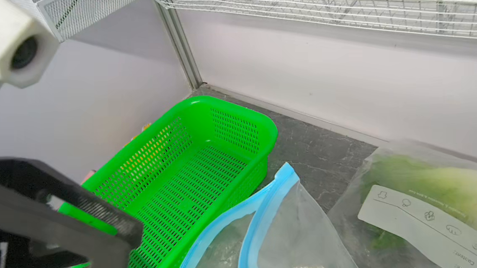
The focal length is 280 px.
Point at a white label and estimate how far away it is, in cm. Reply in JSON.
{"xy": [452, 245], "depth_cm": 30.3}
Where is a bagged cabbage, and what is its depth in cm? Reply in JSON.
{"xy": [432, 217], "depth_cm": 32.0}
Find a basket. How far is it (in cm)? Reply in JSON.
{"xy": [189, 168], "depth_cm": 61.8}
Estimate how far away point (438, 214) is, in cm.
32.1
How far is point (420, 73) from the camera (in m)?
0.431
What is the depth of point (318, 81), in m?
0.566
